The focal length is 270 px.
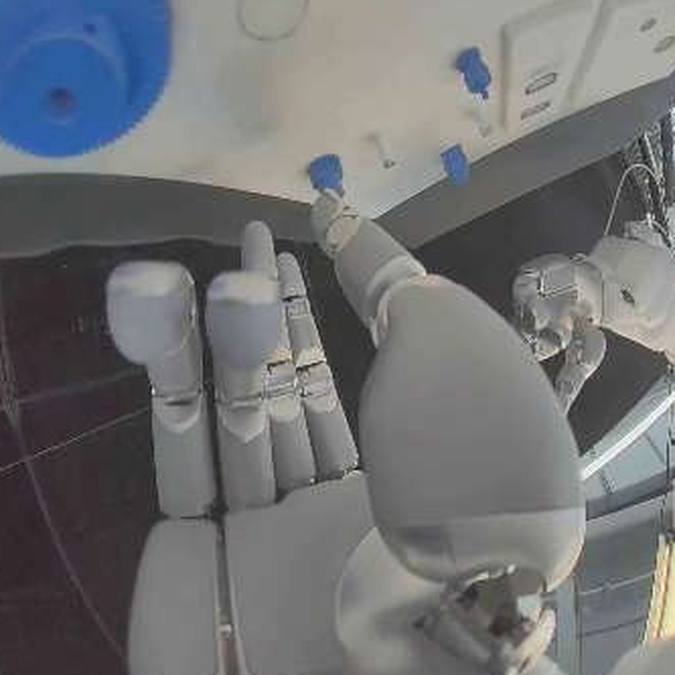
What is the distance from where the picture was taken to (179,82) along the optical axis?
0.07m

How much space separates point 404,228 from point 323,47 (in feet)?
1.25

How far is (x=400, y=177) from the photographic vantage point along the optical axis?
0.23 metres

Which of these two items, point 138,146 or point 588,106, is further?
point 588,106

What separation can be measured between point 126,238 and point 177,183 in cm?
5.7

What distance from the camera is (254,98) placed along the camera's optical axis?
96mm

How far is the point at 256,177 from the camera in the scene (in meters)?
0.15

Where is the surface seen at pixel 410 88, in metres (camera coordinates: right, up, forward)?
(0.037, 0.108, 0.119)

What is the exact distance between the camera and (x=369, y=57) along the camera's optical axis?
94mm

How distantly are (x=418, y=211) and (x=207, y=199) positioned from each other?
1.020 feet

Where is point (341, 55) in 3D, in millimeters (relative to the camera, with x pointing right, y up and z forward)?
(-1, 93, 89)

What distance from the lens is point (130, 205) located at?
121 mm

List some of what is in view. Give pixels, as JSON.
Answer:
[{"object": "blue gear", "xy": [69, 39]}]

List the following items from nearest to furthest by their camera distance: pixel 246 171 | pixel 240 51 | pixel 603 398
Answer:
pixel 240 51, pixel 246 171, pixel 603 398

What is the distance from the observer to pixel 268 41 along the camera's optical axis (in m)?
0.07

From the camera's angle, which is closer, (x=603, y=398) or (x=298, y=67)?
(x=298, y=67)

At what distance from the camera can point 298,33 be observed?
0.07 metres

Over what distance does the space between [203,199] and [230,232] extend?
2.40 inches
